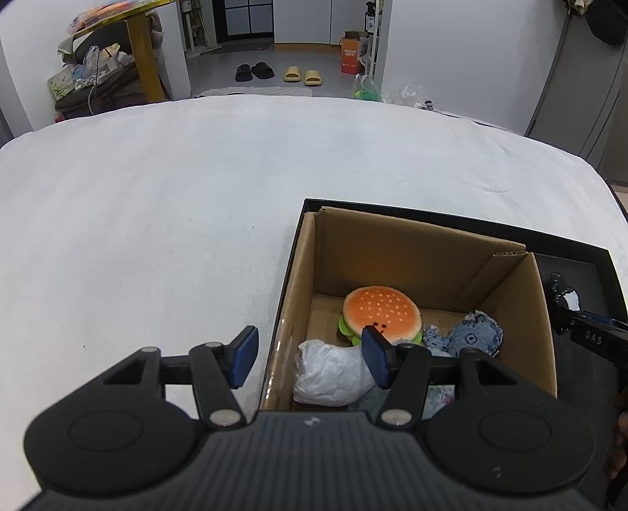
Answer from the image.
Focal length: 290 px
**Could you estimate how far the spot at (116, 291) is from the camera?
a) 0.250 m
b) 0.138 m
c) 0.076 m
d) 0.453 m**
a)

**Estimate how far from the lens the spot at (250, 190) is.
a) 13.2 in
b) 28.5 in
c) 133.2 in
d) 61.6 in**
a)

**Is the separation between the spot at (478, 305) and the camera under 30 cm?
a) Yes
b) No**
a)

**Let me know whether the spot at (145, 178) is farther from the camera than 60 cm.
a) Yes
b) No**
b)

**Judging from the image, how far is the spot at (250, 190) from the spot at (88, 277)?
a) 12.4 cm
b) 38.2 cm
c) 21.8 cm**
c)

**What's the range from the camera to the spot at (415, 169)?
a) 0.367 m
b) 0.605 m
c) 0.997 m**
a)

